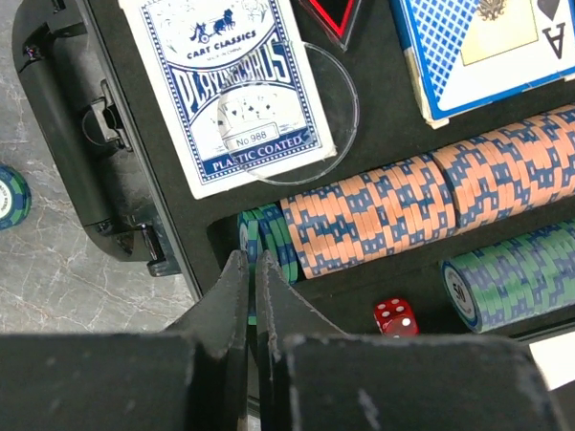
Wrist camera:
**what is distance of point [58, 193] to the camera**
237 mm.

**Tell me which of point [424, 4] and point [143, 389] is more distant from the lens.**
Point [424, 4].

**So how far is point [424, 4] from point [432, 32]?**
11 mm.

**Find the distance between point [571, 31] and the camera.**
173 mm.

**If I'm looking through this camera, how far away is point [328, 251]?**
178 mm.

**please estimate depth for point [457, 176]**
175 mm.

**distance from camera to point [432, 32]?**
170 mm.

